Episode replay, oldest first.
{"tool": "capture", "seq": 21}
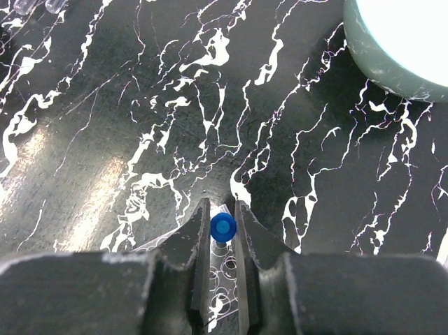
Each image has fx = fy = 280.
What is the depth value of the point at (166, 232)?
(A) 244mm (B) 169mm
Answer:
A
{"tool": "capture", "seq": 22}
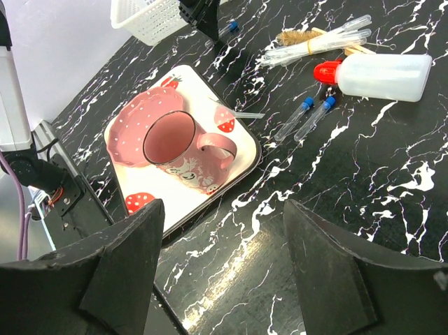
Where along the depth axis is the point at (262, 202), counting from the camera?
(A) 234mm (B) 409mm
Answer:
B
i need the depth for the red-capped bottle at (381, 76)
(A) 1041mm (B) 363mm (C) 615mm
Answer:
B
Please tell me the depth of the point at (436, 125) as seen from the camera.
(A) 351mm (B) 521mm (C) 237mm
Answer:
A
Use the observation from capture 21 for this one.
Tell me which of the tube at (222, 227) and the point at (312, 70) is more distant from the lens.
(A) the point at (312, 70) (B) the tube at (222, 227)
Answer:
A
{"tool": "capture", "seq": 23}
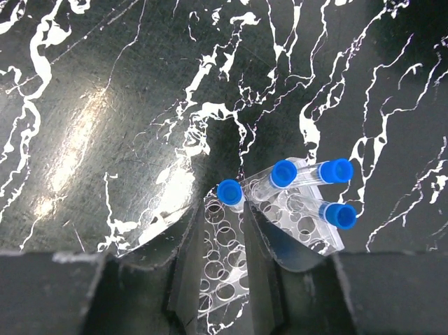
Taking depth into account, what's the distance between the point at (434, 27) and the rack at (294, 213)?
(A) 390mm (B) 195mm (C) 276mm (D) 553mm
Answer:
B
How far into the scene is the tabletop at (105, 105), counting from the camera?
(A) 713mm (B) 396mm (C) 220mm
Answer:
C
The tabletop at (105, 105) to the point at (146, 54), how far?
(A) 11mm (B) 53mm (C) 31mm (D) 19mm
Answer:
B
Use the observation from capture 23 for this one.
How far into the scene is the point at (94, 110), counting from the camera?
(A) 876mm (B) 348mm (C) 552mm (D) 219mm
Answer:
D
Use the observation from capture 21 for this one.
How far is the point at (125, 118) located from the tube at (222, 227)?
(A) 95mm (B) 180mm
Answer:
B
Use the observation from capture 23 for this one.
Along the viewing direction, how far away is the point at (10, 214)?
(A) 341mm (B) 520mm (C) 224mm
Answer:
C
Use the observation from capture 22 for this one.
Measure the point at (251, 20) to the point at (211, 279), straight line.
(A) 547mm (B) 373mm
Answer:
A
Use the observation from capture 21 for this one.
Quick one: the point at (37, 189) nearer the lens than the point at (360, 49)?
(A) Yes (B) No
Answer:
B
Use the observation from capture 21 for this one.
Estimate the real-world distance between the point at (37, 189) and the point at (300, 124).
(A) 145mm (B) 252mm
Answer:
B
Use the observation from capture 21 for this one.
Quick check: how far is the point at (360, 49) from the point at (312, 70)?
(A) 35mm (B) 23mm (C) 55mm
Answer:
C
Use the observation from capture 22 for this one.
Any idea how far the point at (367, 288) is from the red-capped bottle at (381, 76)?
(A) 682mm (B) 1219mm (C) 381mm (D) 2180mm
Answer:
C
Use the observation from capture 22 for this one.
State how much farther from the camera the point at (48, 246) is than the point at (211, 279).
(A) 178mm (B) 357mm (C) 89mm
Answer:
A
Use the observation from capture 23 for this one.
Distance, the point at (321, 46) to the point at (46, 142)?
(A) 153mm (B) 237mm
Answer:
B
